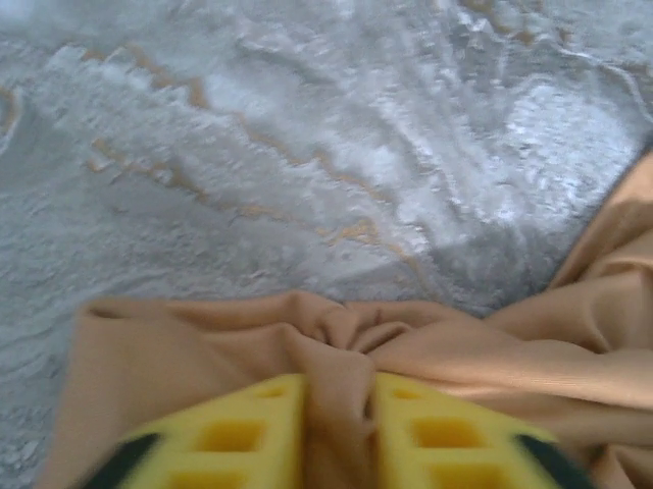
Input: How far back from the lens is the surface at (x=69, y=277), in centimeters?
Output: 8.3
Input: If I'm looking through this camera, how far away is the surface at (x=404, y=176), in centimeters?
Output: 10.9
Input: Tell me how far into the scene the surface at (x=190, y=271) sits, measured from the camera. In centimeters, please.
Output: 9.2
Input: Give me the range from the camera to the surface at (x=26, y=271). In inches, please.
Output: 3.2
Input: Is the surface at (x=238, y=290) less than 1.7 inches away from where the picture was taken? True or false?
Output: False.
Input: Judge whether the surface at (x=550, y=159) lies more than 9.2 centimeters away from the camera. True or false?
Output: True.
